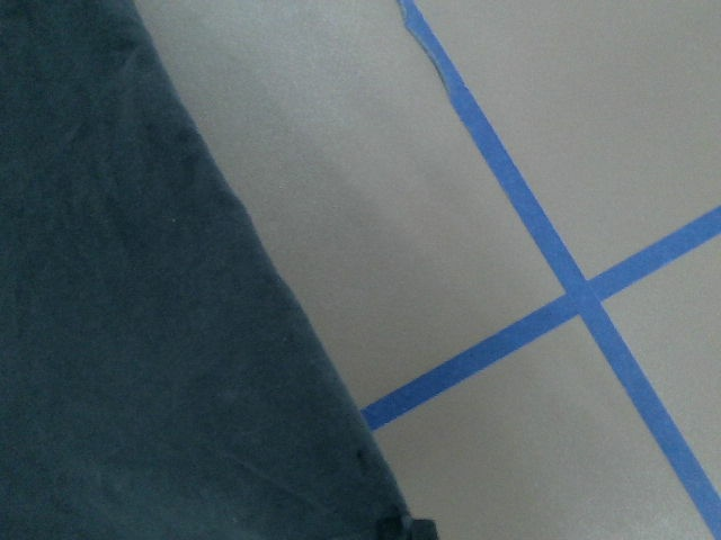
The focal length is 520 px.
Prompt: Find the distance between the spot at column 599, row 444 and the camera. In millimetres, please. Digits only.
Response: 210

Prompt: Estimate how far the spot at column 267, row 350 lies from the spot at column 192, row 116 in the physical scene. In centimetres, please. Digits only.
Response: 11

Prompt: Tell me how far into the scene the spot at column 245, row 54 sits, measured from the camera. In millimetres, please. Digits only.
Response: 236

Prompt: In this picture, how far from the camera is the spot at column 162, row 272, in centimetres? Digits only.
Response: 21

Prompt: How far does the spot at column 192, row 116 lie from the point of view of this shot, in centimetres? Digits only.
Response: 23

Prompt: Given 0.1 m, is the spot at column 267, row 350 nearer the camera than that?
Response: no

